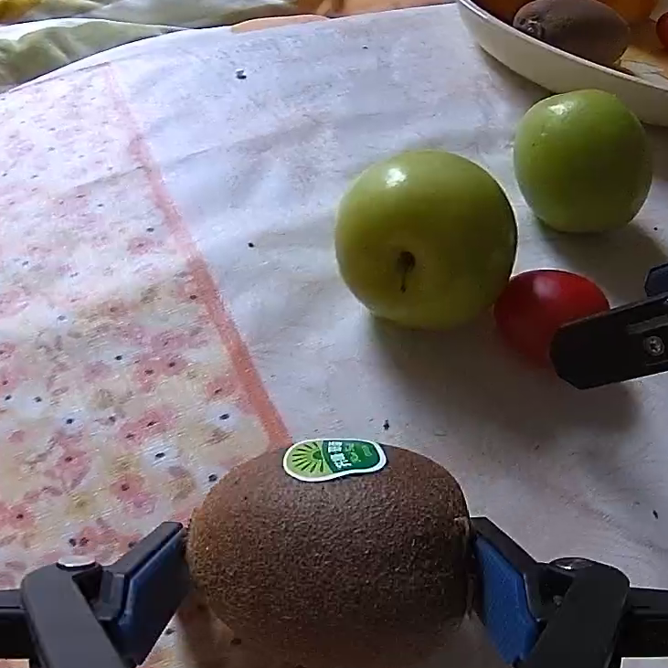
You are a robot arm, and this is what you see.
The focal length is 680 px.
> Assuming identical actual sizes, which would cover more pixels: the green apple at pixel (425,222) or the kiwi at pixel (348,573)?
The kiwi.
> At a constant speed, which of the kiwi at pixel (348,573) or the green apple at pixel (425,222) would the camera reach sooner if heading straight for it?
The kiwi.
